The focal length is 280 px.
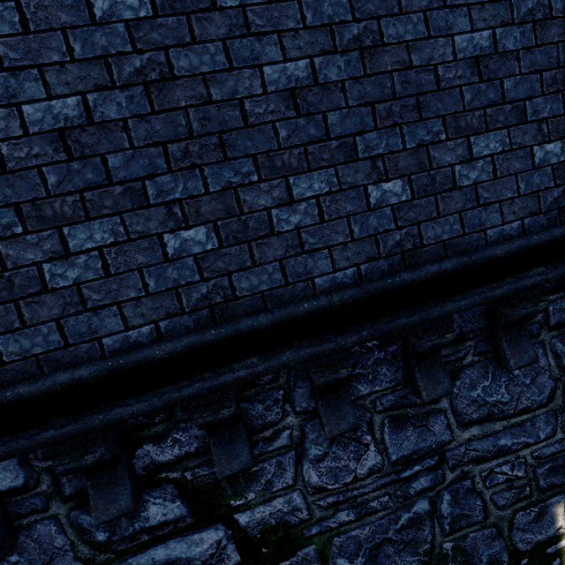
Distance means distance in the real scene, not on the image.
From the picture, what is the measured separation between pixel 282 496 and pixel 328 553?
83cm

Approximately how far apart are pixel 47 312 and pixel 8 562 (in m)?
2.33

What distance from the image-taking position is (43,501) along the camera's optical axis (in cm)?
236

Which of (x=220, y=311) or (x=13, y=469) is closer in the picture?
(x=220, y=311)

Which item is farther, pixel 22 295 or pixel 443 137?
pixel 443 137

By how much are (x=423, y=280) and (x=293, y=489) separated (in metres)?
2.31

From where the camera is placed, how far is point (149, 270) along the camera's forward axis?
1.89 m

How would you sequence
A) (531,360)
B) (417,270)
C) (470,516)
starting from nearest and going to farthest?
(417,270) → (531,360) → (470,516)

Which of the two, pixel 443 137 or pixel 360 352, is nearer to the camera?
pixel 443 137

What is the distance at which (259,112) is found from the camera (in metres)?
1.94

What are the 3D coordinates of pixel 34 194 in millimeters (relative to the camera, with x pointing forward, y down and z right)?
(1746, -543, -1531)

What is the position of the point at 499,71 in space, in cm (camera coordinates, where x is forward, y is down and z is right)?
(223, -166, 171)

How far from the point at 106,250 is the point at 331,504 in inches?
122

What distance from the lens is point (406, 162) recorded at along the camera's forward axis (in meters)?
2.15

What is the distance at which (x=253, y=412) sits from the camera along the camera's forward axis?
2.61 metres

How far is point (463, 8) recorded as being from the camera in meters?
2.14

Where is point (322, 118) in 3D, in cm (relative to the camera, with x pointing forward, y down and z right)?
(202, -117, 29)

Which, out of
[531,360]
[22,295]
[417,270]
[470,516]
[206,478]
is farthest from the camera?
[470,516]

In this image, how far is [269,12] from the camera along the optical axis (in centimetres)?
190

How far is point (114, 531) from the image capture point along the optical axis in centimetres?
247

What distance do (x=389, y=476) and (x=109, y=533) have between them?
105 inches

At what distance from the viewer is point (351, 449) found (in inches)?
111

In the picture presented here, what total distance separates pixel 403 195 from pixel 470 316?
1635mm
